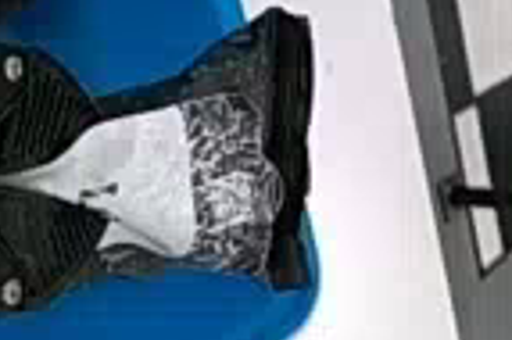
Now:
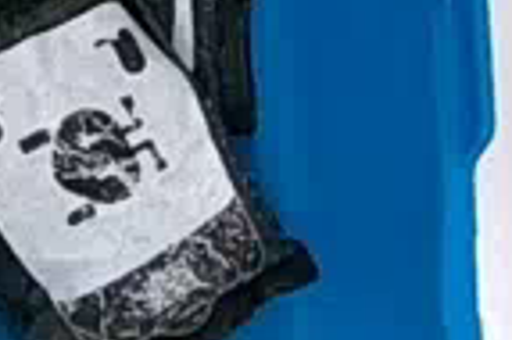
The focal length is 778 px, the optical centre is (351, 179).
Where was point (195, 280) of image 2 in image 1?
out of view
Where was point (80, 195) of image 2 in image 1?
out of view
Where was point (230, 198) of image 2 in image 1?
out of view
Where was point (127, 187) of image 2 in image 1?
out of view
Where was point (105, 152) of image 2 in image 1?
out of view
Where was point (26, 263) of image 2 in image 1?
out of view
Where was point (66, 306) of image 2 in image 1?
out of view
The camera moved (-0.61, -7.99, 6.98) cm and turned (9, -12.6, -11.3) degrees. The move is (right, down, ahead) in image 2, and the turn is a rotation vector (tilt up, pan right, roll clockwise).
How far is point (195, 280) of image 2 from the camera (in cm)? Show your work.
Same point in image 1: out of view, so can't triangulate
Estimated depth ≈ 21.1 cm
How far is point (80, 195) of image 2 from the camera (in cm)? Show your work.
Same point in image 1: out of view, so can't triangulate
Estimated depth ≈ 19.2 cm
